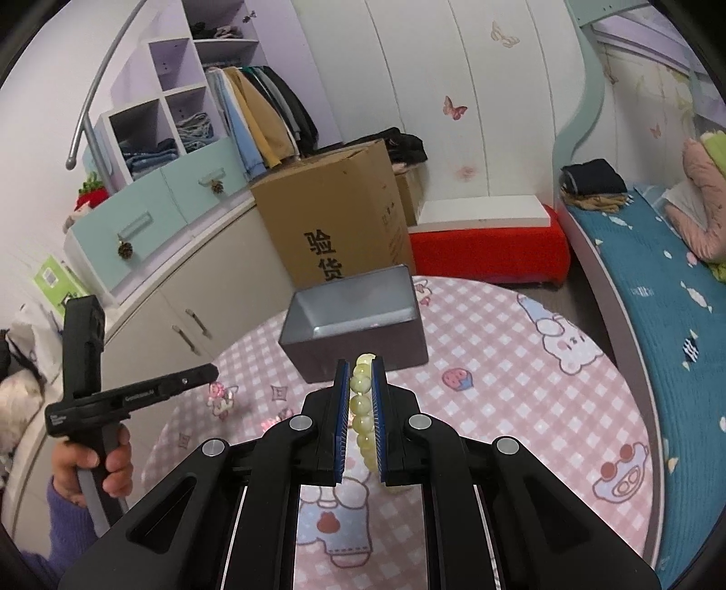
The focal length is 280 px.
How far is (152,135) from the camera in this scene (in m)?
0.724

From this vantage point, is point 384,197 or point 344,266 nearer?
point 384,197

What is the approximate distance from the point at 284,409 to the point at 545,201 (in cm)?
157.7

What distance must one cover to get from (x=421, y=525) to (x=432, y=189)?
152.7 cm

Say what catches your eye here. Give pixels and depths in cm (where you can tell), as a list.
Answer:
- pale yellow bead bracelet [362, 400]
- pink charm [221, 396]: 33.0 cm
- grey box [354, 313]: 36.3 cm
- bed [658, 291]

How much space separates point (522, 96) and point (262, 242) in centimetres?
138.7

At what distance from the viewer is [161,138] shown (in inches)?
28.53

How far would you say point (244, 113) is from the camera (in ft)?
2.924

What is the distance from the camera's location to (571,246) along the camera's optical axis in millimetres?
1050

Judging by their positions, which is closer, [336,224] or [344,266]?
[336,224]

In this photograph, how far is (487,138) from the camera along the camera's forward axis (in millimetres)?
1122

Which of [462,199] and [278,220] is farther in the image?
[462,199]

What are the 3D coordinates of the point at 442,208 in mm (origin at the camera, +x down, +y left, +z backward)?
(-481, -429, -1337)

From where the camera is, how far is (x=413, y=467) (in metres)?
0.065

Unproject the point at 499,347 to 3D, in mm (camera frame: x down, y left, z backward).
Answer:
(48, -149, -267)

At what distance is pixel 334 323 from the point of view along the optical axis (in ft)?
1.233

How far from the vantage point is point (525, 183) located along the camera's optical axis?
3.917 feet

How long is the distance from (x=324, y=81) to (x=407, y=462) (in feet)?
5.375
